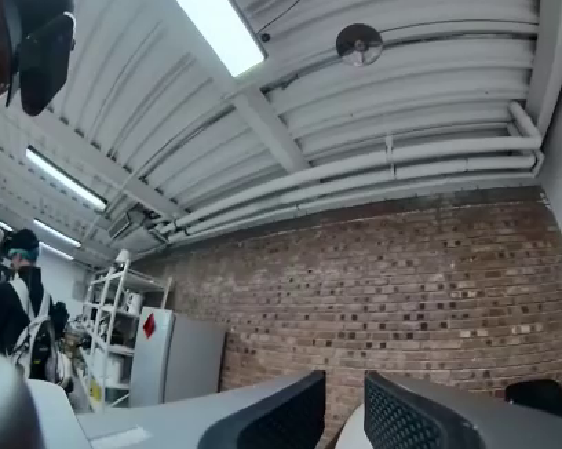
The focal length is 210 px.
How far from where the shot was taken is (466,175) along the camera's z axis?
1097 millimetres

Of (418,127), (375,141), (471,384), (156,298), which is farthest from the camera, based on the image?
(156,298)

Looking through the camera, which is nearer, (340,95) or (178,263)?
(340,95)

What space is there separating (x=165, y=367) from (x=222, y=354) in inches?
23.15

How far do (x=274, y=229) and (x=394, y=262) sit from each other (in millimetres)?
1205

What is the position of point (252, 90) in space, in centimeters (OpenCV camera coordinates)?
(-22.4, -89.5, 137.5)

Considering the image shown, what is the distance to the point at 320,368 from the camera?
1155mm

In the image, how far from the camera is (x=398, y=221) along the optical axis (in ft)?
4.58

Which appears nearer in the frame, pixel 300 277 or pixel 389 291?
pixel 389 291

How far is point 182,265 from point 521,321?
3509 millimetres

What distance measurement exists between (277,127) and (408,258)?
1.34 m

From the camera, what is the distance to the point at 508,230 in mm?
866

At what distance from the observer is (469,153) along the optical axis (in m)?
1.04

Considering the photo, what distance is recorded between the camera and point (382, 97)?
1263 millimetres

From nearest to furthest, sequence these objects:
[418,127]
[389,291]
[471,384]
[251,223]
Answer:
[471,384] → [389,291] → [418,127] → [251,223]

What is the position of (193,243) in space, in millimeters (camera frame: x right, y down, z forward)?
(-1214, 226, 2948)

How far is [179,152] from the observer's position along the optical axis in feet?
7.11

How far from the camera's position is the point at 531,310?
56.0cm

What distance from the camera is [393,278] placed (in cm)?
119.2

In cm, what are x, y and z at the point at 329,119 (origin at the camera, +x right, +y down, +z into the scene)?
(32.9, -80.9, 152.8)

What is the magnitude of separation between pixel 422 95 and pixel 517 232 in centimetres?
114.5

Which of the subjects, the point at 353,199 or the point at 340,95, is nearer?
the point at 340,95

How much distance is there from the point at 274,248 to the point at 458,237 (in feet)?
5.00
